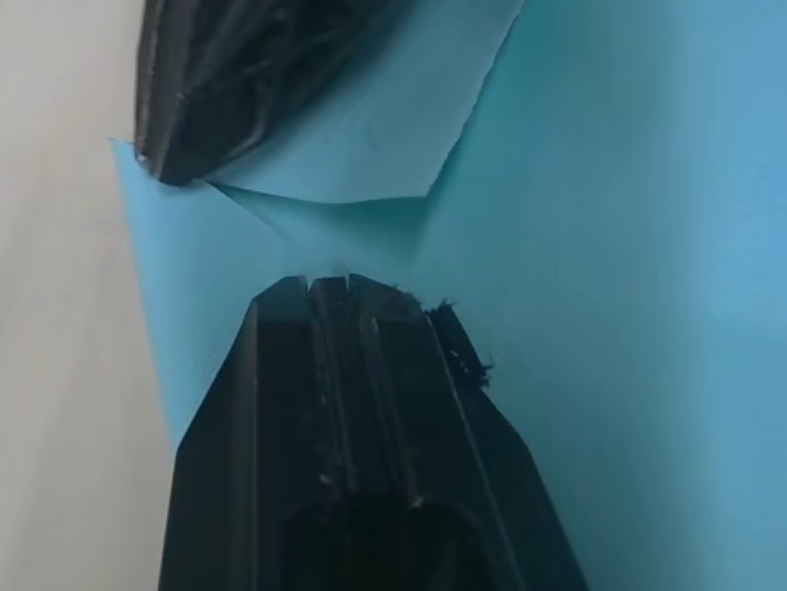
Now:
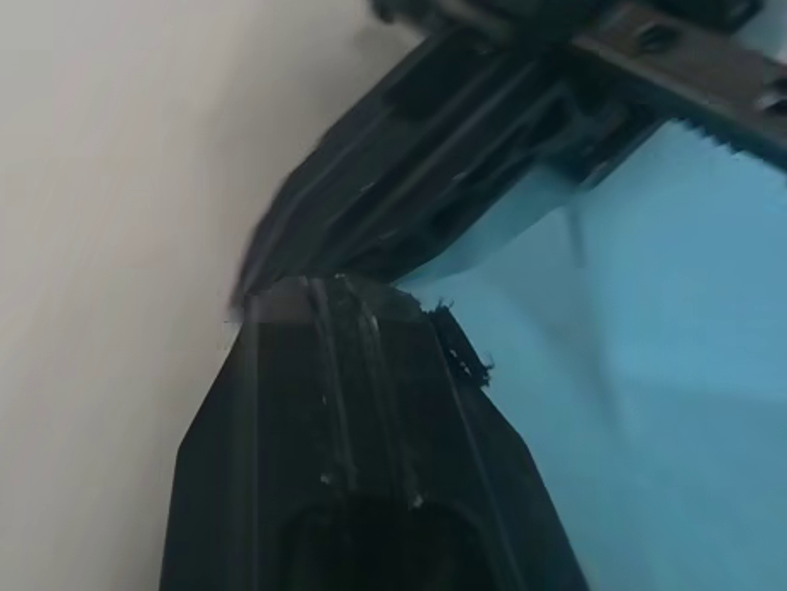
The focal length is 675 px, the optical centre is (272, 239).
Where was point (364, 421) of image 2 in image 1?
on the gripper
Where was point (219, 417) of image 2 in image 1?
on the gripper
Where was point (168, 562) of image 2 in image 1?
on the gripper
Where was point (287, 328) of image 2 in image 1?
on the gripper
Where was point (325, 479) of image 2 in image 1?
on the gripper
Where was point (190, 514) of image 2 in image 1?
on the gripper
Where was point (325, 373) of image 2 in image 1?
on the gripper
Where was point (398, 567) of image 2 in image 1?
on the gripper
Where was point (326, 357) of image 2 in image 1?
on the gripper
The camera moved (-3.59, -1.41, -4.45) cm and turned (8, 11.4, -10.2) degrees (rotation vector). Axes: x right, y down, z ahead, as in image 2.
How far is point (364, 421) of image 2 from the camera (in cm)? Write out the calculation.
In image 1: it moves with the camera, so can't triangulate
Depth by eye ≈ 6.1 cm
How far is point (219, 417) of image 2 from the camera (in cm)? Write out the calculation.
In image 1: it moves with the camera, so can't triangulate
Depth by eye ≈ 6.6 cm
